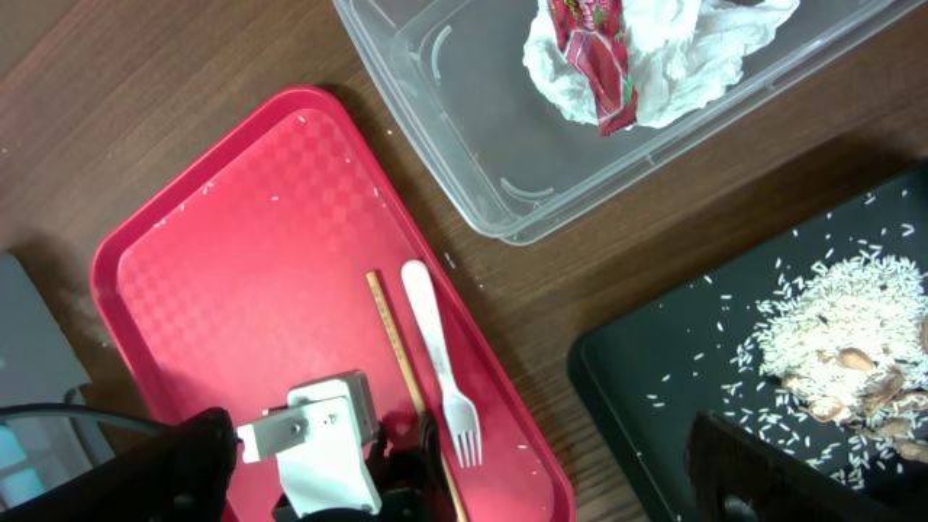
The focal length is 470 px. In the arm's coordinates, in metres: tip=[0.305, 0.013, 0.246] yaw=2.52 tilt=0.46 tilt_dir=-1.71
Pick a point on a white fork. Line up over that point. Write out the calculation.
White fork: pixel (458, 408)
Spot straight below the gripper: (540, 299)
Error right in the image: about -0.059 m
Error up in the image: about -0.084 m
Image right, in the arm's axes = (cos(yaw), sin(yaw)) = (cos(2.52), sin(2.52)) = (-0.813, 0.582)
Image up, in the arm's axes = (-sin(yaw), cos(yaw)) = (-0.582, -0.813)
Move = error right * image right + error up * image up = -0.059 * (-0.813, 0.582) + (-0.084) * (-0.582, -0.813) = (0.097, 0.034) m
New position = tip + move = (0.305, 0.013) + (0.097, 0.034) = (0.402, 0.047) m
Distance to move = sqrt(0.097^2 + 0.034^2) = 0.103 m
Lined up before the move (within 0.02 m)? 0.103 >= 0.02, so no
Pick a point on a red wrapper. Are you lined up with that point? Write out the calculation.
Red wrapper: pixel (598, 35)
Spot straight below the gripper: (540, 299)
Error right in the image: about 0.037 m
Error up in the image: about 0.170 m
Image right, in the arm's axes = (cos(yaw), sin(yaw)) = (cos(2.52), sin(2.52)) = (-0.813, 0.582)
Image up, in the arm's axes = (-sin(yaw), cos(yaw)) = (-0.582, -0.813)
Move = error right * image right + error up * image up = 0.037 * (-0.813, 0.582) + 0.170 * (-0.582, -0.813) = (-0.129, -0.117) m
New position = tip + move = (0.305, 0.013) + (-0.129, -0.117) = (0.176, -0.104) m
Distance to move = sqrt((-0.129)^2 + (-0.117)^2) = 0.174 m
Lined up (within 0.02 m)? 0.174 >= 0.02, so no
